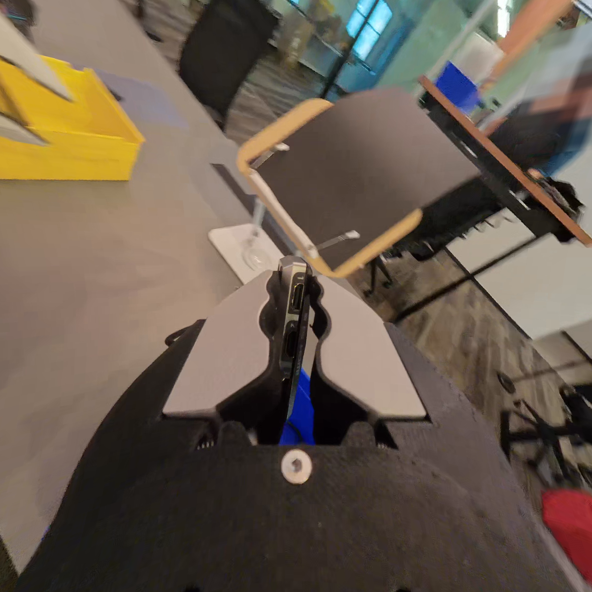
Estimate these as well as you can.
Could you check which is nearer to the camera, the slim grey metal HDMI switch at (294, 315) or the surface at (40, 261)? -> The slim grey metal HDMI switch at (294, 315)
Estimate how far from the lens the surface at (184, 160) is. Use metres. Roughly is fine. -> Approximately 0.68m
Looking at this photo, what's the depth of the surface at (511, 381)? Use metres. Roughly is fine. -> Approximately 2.65m
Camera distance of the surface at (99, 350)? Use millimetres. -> Approximately 347mm
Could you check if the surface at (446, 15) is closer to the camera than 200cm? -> No
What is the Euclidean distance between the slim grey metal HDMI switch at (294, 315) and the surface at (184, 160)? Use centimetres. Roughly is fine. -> Approximately 73cm
